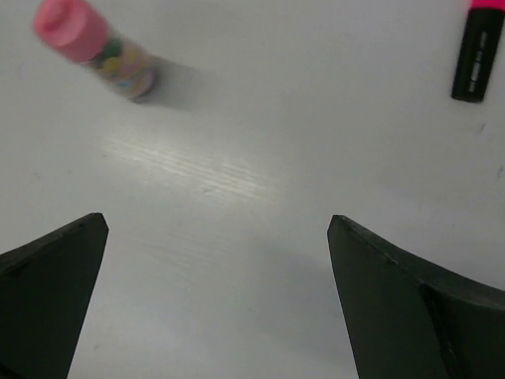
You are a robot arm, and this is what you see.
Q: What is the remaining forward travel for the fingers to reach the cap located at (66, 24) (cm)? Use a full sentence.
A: In the pointing direction, the distance still to close between the jaws and the cap located at (66, 24) is 15.8 cm.
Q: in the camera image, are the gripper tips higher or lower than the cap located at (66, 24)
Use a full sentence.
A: The gripper tips are lower in the camera image.
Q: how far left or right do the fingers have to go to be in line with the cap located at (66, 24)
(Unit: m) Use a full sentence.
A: In the left-right direction, the cap located at (66, 24) is displaced from the claw by 0.104 m left.
